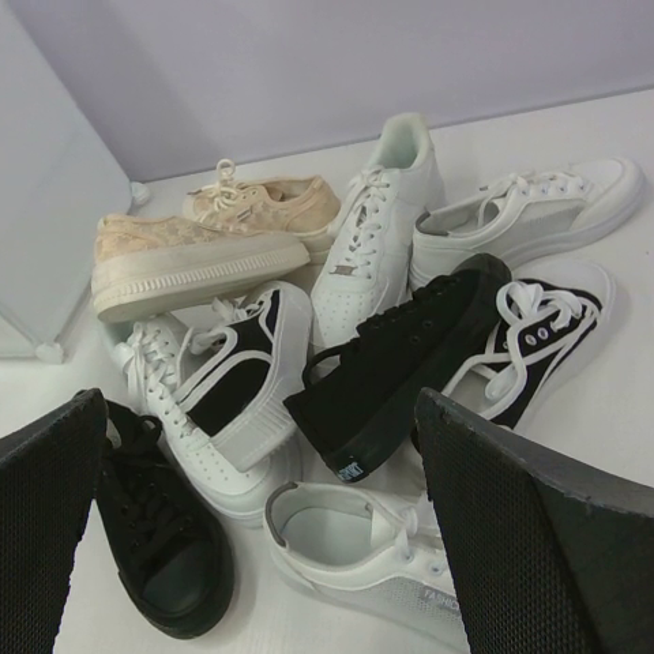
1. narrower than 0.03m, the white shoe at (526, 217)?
no
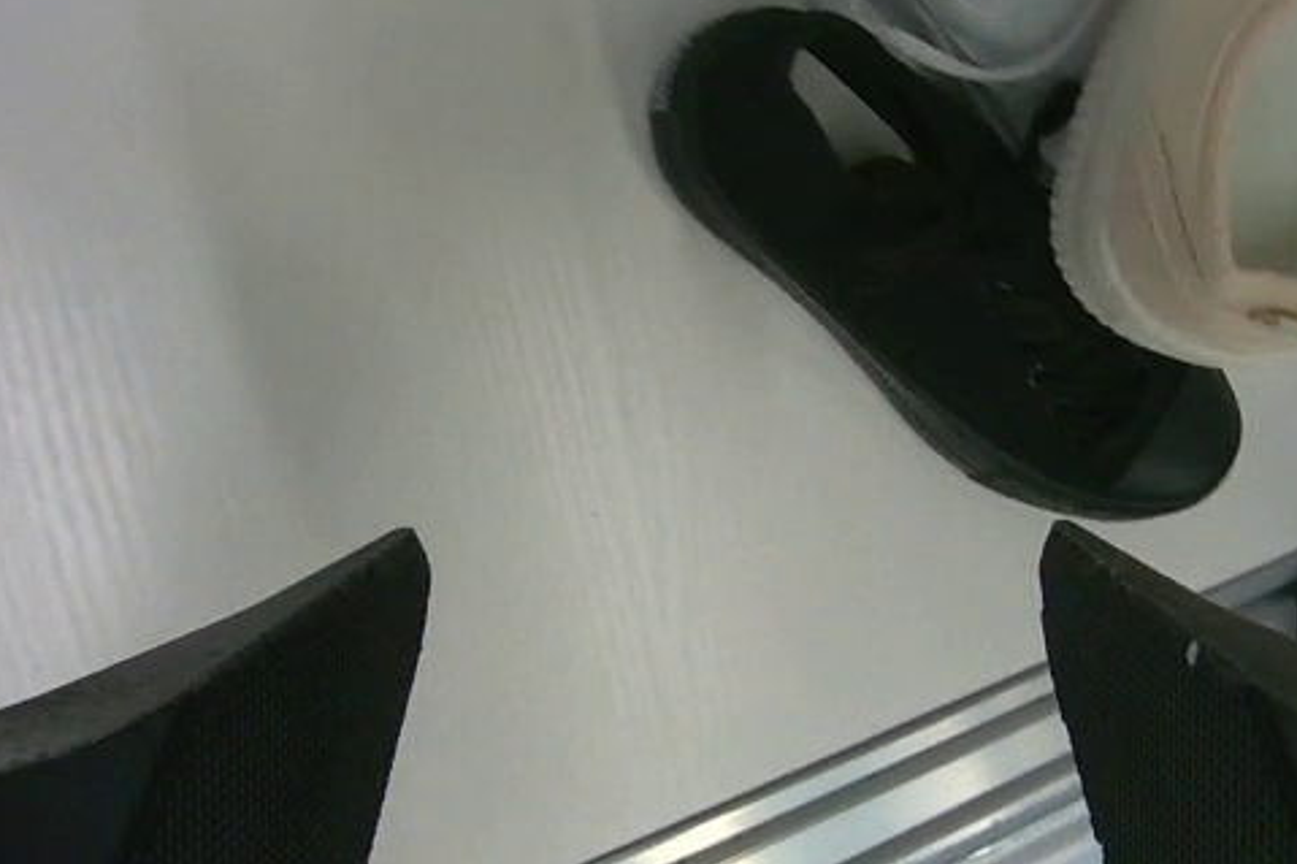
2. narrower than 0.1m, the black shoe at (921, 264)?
yes
